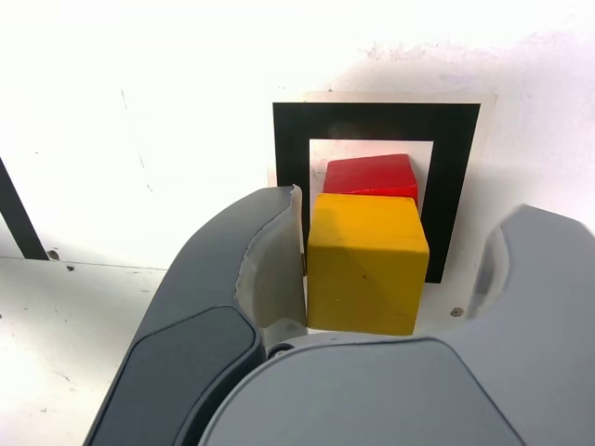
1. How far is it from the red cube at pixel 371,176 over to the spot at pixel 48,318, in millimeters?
about 285 millimeters
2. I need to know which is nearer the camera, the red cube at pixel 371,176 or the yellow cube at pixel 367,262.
the yellow cube
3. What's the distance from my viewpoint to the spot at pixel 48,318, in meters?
about 0.293 meters
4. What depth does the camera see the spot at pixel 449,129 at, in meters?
about 0.174 meters
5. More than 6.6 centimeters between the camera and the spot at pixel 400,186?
yes
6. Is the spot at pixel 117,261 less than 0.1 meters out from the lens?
no
